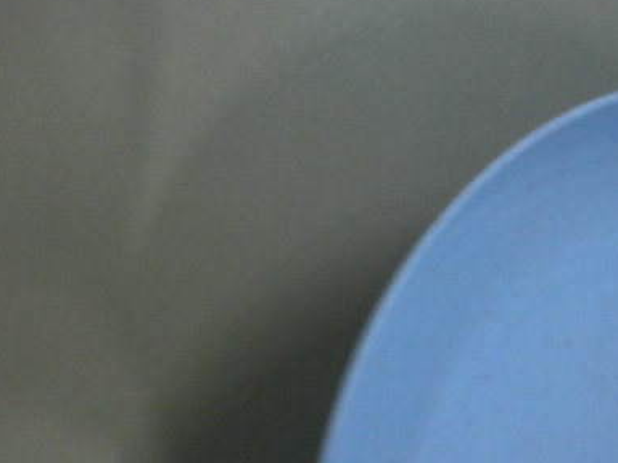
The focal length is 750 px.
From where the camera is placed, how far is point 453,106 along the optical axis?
0.771ft

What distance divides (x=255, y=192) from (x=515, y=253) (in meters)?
0.07

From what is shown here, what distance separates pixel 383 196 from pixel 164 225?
0.218ft

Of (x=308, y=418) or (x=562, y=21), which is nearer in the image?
(x=308, y=418)

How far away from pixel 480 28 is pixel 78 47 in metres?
0.12

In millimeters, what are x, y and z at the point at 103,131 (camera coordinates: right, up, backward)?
(-55, 27, -196)

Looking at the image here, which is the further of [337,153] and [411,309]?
[337,153]

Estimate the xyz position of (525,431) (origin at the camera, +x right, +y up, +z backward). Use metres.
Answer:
(0.055, -0.051, -0.199)

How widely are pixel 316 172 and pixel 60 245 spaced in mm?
75

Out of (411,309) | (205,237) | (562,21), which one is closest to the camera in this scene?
(411,309)

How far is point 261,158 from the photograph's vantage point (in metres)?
0.21

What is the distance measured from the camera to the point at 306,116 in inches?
8.56

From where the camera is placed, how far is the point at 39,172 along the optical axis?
190 millimetres

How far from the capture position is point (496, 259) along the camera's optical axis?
0.640ft

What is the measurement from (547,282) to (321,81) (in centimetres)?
8.4

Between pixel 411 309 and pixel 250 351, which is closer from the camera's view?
pixel 411 309

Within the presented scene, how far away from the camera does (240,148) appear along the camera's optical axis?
210 mm

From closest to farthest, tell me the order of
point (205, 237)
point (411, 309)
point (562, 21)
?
point (411, 309) → point (205, 237) → point (562, 21)

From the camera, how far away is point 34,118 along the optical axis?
0.19 metres

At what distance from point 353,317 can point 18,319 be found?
0.09 meters

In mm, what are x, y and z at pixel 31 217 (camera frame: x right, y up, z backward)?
(-72, 3, -189)

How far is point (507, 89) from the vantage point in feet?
0.80

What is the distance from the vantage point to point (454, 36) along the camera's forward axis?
236mm
